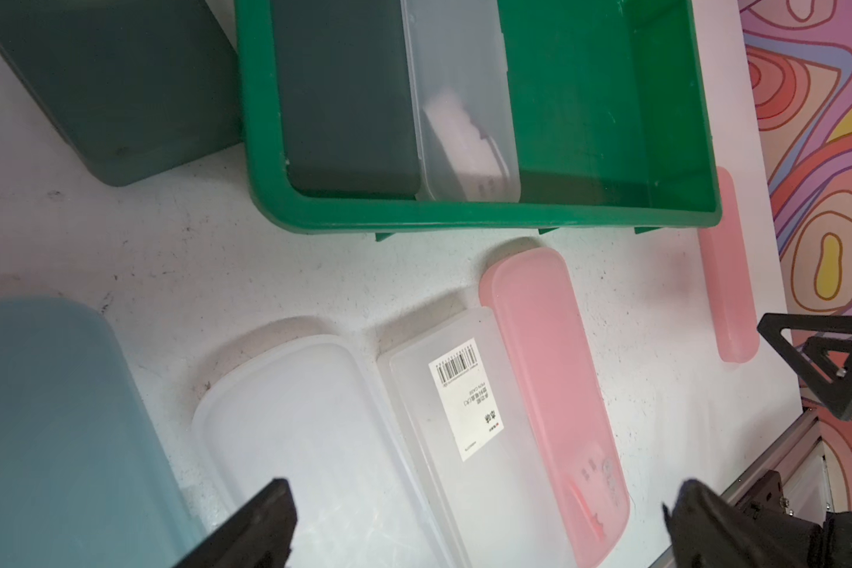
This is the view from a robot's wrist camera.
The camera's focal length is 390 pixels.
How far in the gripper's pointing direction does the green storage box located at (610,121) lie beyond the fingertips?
Still 32.9 cm.
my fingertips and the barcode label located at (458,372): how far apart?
Looks like 12.4 cm.
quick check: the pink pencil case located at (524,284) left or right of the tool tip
For the pink pencil case located at (524,284), it's right.
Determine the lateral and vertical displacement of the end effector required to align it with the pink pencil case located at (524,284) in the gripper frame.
In the gripper's own frame, pointing the fingers straight at the pink pencil case located at (524,284) calls for a shift of 3.0 cm right and 3.6 cm down.
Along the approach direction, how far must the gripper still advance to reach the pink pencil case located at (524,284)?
17.6 cm along the approach axis.
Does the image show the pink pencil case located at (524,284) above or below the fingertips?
The pink pencil case located at (524,284) appears above the fingertips in the image.
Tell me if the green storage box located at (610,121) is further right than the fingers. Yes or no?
Yes
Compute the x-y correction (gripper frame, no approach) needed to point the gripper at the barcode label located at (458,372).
Aligning the claw with the barcode label located at (458,372) in the gripper's own frame takes 1.3 cm left and 5.4 cm down.
